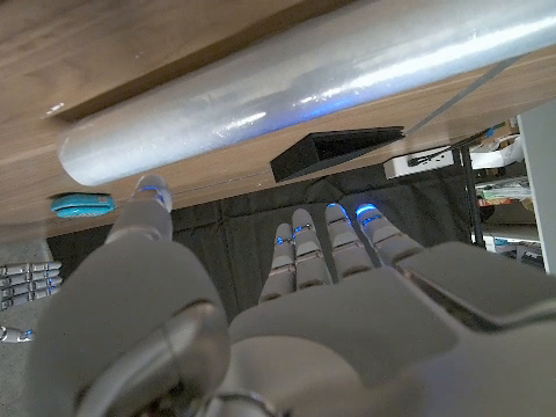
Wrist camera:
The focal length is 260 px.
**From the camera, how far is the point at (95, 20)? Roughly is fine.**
109 millimetres

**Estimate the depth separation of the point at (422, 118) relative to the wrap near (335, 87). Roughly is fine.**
268 millimetres

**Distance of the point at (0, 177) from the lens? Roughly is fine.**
241 millimetres

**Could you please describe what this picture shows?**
A grey robotic hand with blue-lit fingertips is held near a wooden surface with a long, shiny translucent roll, a black angular object and a small teal item on it, while another robotic hand is partly visible at the left edge.

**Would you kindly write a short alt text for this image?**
Wrist-camera view of a robotic hand beside a wooden tabletop with objects on it.

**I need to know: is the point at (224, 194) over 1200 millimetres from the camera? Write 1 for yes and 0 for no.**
0

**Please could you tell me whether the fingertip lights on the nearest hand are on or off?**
On, glowing blue.

